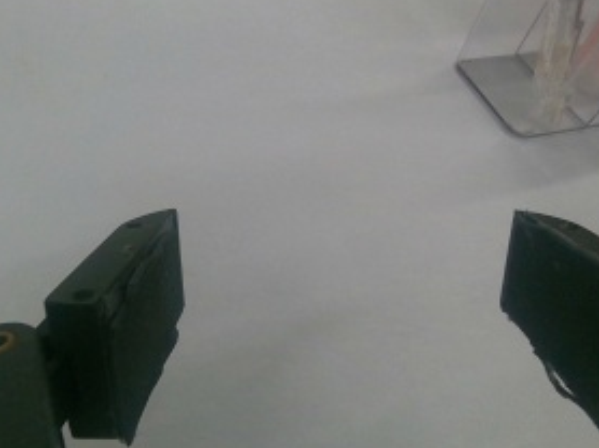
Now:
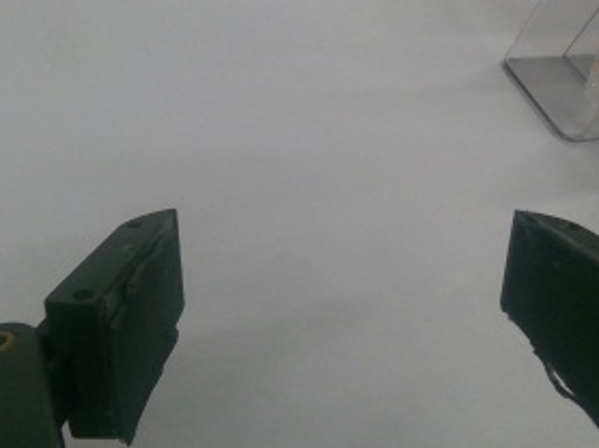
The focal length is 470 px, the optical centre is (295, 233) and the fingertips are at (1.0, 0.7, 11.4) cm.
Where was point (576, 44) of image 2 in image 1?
[526, 42]
